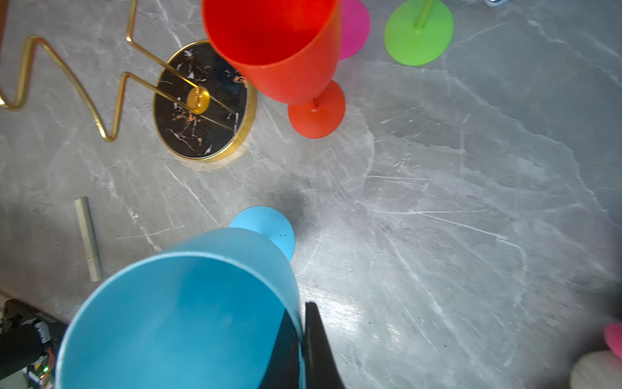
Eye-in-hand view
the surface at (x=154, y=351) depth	10.7 cm
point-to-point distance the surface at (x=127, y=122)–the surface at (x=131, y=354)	37.5 cm
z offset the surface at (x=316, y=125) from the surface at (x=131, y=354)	18.4 cm
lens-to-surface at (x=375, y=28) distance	26.9 cm
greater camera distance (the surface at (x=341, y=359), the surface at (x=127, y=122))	The surface at (x=127, y=122)
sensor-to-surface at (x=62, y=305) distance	37.4 cm
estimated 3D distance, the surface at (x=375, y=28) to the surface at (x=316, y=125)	13.1 cm
